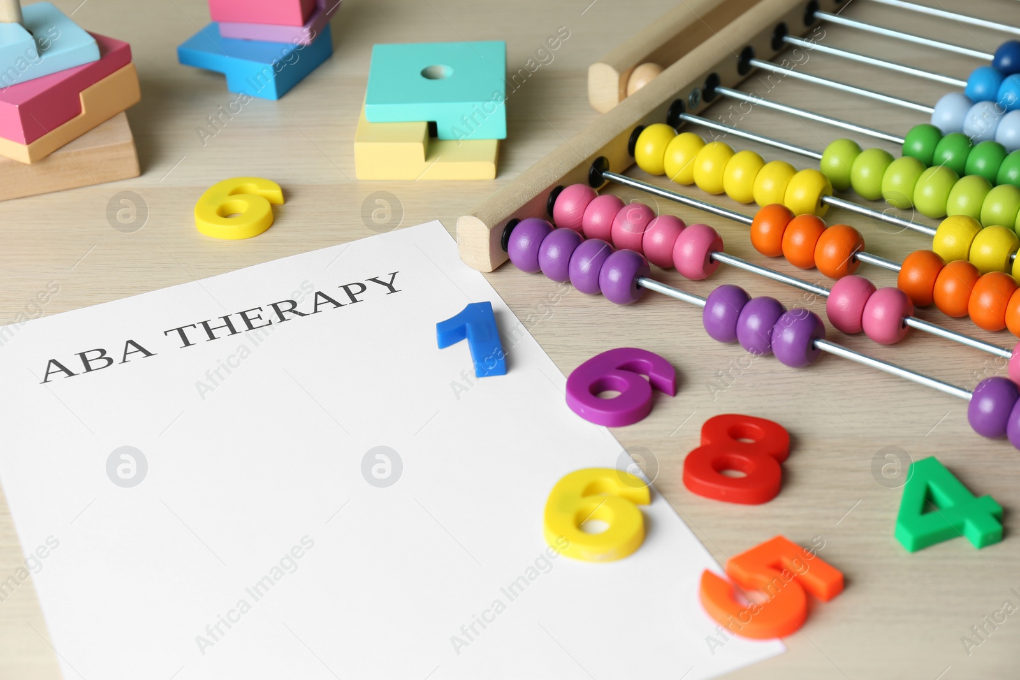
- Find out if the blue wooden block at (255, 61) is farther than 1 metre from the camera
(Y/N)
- N
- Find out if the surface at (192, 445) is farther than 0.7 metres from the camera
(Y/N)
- N
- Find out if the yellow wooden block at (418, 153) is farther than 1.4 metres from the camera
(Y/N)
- N
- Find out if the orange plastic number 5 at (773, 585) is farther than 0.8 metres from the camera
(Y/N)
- N
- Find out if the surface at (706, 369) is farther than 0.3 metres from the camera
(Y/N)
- Y
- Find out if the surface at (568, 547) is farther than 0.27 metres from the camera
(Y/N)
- Y
